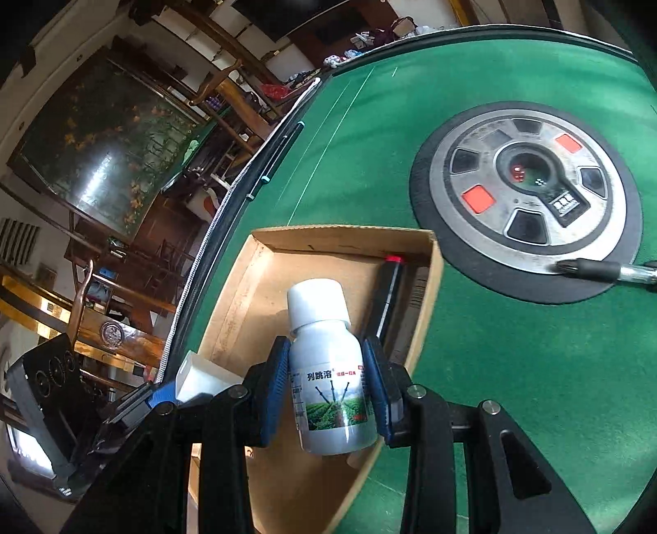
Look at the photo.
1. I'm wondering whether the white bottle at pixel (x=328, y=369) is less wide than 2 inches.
Yep
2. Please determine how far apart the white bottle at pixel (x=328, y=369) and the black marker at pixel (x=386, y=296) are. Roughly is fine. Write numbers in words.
Three inches
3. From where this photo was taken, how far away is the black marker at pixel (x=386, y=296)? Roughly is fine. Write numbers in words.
Seven inches
